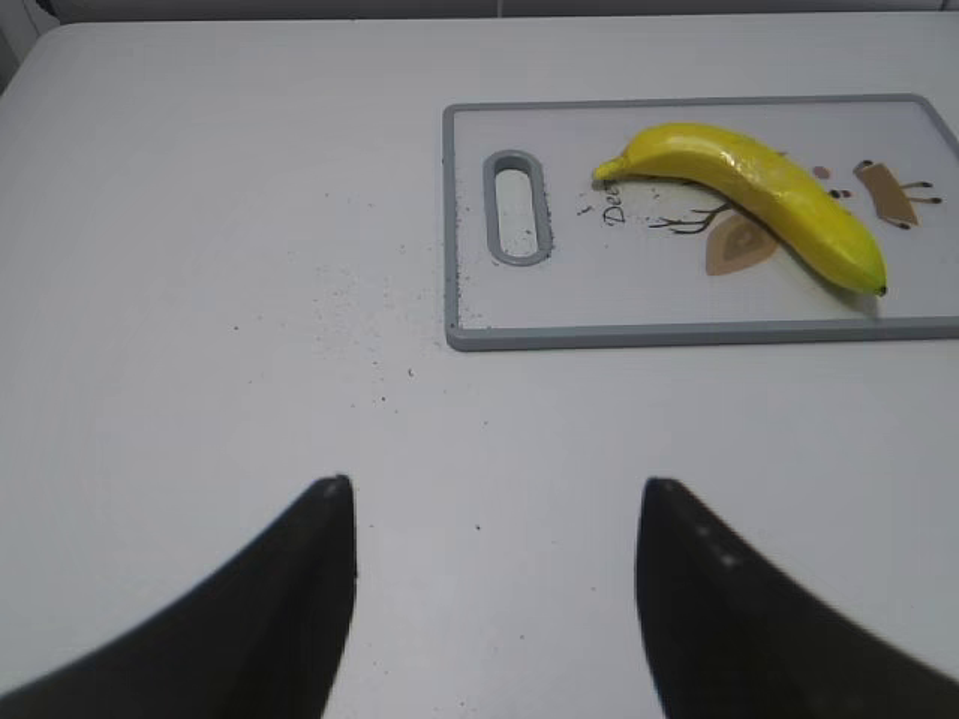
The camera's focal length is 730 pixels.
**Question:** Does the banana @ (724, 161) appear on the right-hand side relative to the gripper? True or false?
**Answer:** True.

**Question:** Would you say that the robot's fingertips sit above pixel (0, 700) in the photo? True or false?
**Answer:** True.

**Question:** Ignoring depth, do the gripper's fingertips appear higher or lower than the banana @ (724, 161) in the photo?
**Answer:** Lower.

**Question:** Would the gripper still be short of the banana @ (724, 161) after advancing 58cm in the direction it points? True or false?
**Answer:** False.

